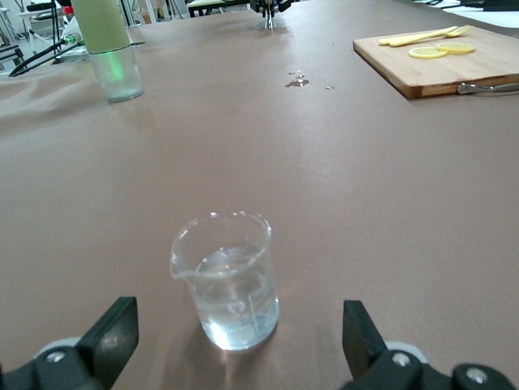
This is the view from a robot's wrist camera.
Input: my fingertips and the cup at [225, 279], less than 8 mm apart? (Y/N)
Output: N.
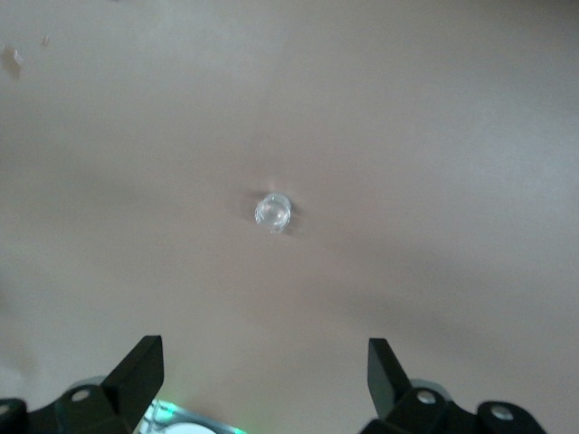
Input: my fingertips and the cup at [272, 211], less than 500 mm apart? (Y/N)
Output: Y.
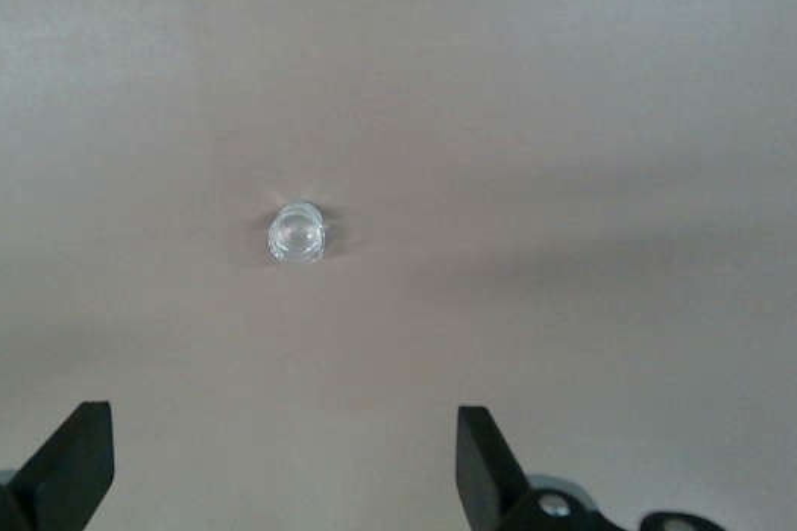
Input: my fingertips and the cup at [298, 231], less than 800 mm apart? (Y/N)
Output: Y.
